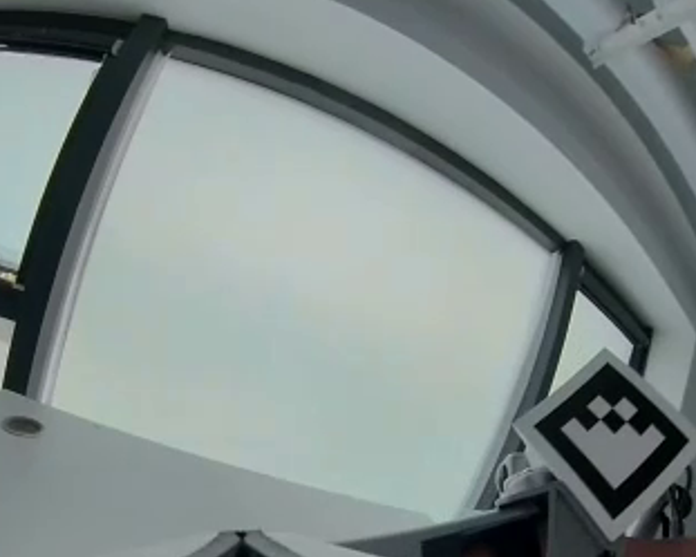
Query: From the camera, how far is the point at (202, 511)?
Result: ~12.7 in
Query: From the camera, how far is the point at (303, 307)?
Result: ~33.8 in
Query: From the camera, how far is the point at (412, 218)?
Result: ~38.9 in
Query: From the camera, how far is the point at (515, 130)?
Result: ~33.0 in
